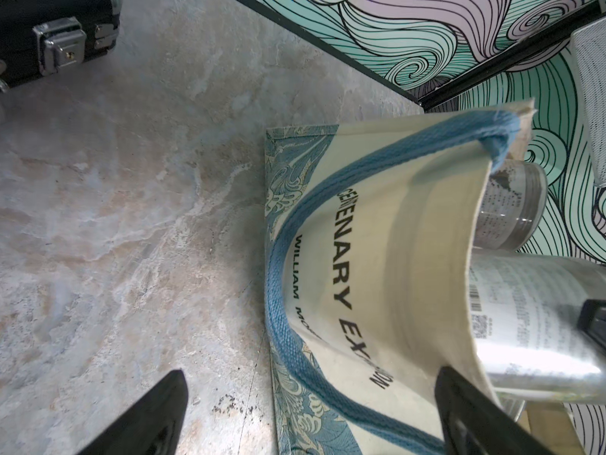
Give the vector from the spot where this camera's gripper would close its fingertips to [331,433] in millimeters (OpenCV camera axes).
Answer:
(22, 113, 121)

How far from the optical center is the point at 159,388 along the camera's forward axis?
3.22 inches

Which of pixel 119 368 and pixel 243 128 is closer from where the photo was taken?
pixel 119 368

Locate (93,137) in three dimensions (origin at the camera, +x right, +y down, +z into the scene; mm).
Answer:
(-164, -66, 206)

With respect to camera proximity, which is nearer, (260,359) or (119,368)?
(119,368)

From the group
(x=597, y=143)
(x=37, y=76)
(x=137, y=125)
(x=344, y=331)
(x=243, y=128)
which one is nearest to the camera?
(x=344, y=331)

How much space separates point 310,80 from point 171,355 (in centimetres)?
37.6

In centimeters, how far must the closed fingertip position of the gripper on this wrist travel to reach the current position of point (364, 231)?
6.3

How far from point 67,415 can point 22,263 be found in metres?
0.098

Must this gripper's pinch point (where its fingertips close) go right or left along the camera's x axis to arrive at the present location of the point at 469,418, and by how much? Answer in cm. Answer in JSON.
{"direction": "right", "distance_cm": 4.6}

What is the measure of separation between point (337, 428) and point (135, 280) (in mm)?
201

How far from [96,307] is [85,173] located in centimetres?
9.5

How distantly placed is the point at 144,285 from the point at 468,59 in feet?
2.543

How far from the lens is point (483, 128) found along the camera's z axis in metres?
0.093

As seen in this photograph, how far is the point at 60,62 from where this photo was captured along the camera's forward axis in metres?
0.174

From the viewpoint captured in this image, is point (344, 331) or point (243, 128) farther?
point (243, 128)

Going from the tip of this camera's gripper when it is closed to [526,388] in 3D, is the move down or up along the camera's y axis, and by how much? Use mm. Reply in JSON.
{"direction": "down", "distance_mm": 25}

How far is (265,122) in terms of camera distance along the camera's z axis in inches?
12.63

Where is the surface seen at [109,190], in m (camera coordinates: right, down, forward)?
(-0.153, -0.027, 0.207)

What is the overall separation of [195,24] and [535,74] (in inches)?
27.94

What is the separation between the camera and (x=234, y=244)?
10.48 inches

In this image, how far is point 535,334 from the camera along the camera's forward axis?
12.5 centimetres

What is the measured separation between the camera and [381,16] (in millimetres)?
445

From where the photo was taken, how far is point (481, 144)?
0.316 ft

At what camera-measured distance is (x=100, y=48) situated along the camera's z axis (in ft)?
0.666

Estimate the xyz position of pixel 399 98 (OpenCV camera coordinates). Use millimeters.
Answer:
(225, -282, 593)

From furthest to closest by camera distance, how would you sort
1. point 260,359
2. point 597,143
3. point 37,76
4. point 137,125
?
point 597,143 > point 260,359 > point 137,125 > point 37,76
